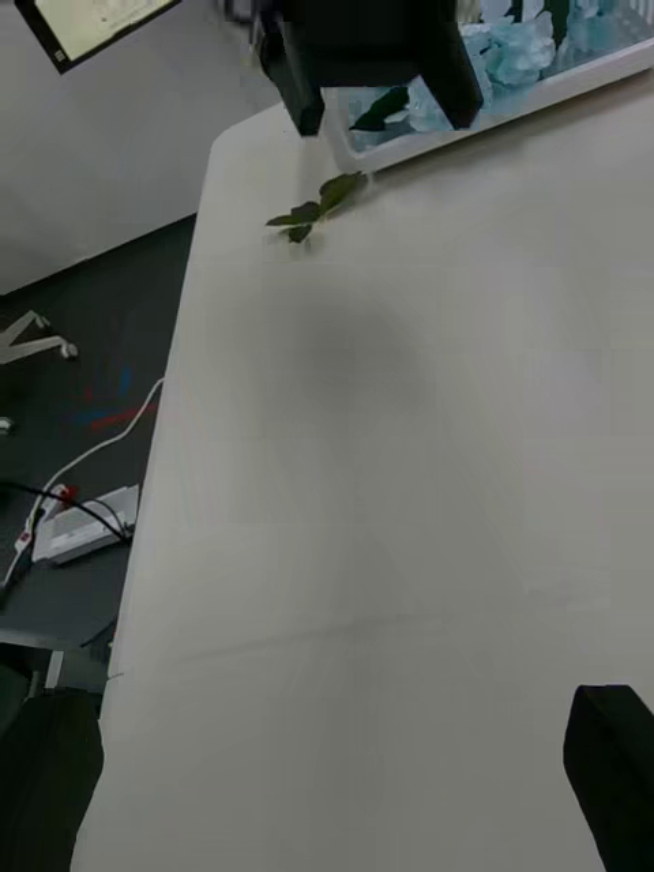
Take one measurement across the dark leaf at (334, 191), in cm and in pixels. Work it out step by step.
Physical span ≈ 5.5 cm
Endpoints: (321, 202), (359, 171)
Span in the image = √((359 − 321)² + (202 − 171)²) = 49 px
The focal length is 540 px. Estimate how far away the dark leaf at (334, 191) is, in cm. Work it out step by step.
Depth = focal length × physical span / span in the image = 540 × 5.5 / 49 = 60.6 cm
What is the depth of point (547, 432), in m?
0.347
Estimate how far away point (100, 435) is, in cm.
182.7
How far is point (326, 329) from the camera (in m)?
0.495
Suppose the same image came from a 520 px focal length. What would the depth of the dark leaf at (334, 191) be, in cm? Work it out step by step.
Depth = focal length × physical span / span in the image = 520 × 5.5 / 49 = 58.4 cm
